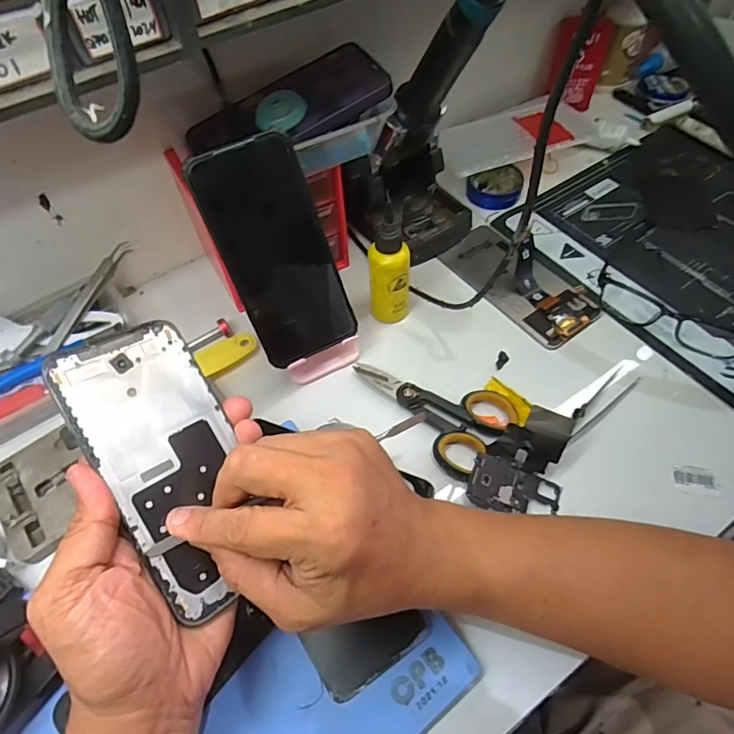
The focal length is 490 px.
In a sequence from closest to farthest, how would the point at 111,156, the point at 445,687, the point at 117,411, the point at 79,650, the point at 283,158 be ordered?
the point at 79,650 < the point at 117,411 < the point at 445,687 < the point at 283,158 < the point at 111,156

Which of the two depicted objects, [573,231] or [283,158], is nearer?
[283,158]

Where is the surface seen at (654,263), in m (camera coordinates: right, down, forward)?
(0.286, -0.103, 0.486)

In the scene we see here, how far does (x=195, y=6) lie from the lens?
0.889 feet

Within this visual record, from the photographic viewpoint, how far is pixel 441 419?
0.39m

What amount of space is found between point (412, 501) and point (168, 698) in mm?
148

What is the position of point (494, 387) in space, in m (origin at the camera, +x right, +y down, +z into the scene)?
(0.106, 0.017, 0.410)

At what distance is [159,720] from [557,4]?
72.8 centimetres

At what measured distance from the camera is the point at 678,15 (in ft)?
0.72

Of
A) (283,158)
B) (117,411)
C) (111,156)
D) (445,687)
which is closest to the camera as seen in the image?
(117,411)

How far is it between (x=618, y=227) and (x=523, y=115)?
0.18 m

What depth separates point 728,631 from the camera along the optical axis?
25.7cm

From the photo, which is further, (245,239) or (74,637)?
(245,239)

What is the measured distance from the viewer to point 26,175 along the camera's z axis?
0.38 metres

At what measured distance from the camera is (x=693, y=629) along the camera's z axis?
261 millimetres

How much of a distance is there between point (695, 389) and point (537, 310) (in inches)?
5.67

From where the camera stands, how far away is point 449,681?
0.970 feet

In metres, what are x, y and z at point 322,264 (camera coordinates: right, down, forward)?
(-0.034, -0.080, 0.378)

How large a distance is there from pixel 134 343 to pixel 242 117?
0.786 feet

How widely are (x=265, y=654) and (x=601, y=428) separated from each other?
11.67 inches

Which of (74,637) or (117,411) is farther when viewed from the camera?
(117,411)

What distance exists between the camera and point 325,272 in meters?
0.38

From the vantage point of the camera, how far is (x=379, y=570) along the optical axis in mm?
231
